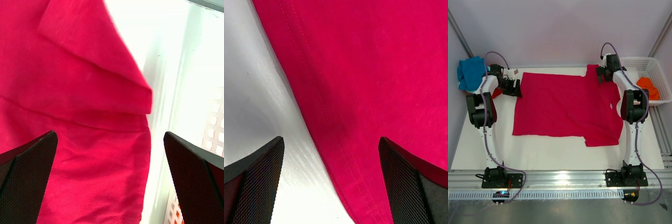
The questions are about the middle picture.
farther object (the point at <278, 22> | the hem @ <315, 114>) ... the hem @ <315, 114>
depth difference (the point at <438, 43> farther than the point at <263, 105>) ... 1 inch
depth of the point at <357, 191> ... 8 inches
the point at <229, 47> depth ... 5 inches
